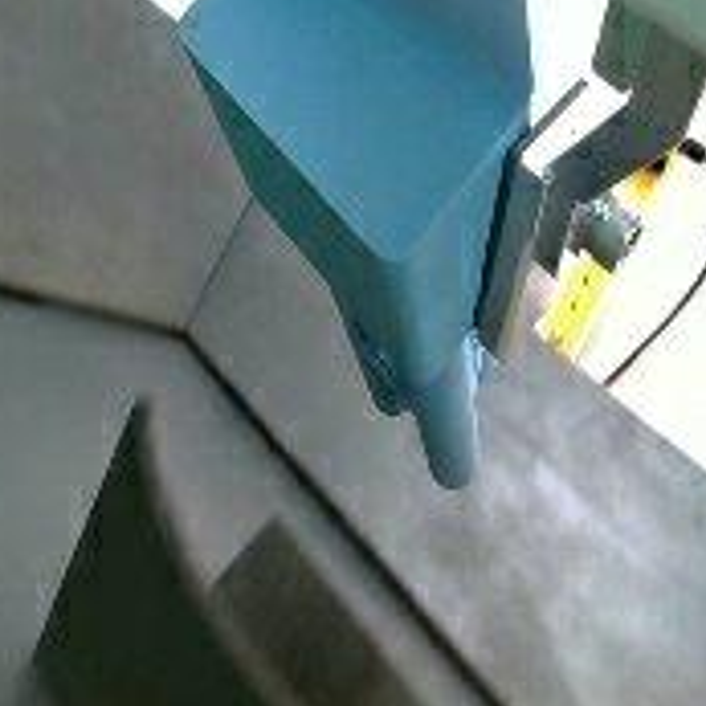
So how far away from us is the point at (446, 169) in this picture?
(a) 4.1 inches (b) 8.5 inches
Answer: a
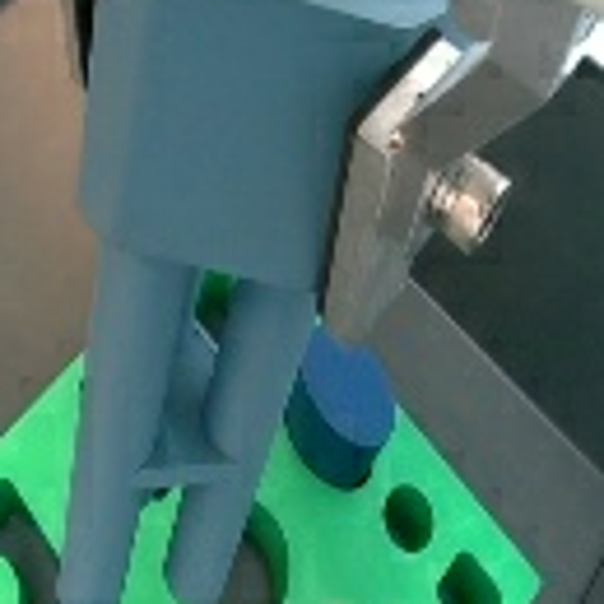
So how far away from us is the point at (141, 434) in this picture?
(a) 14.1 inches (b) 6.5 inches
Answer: b
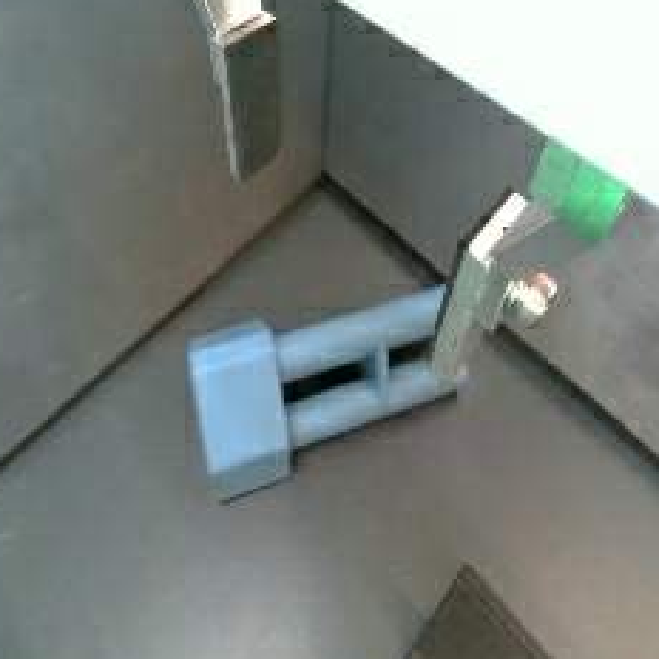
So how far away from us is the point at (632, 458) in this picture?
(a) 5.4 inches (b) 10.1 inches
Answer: b
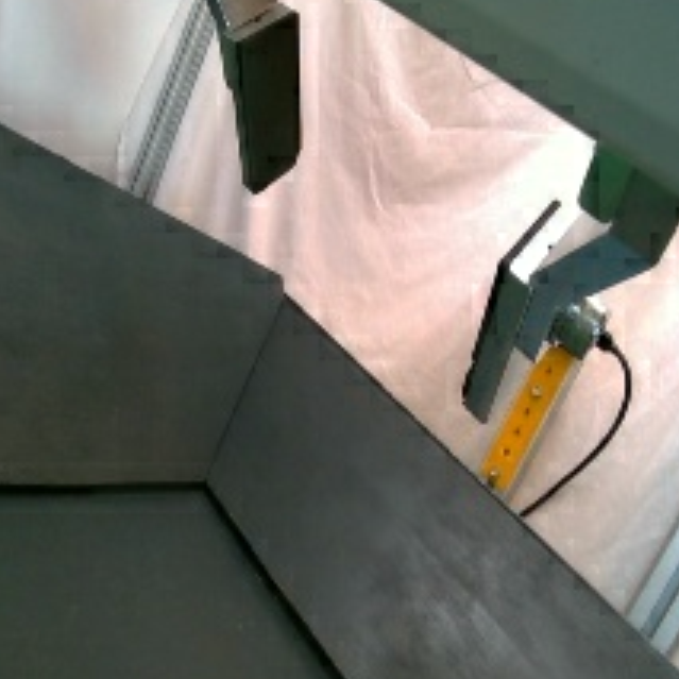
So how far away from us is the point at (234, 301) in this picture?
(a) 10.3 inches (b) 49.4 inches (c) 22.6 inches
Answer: c
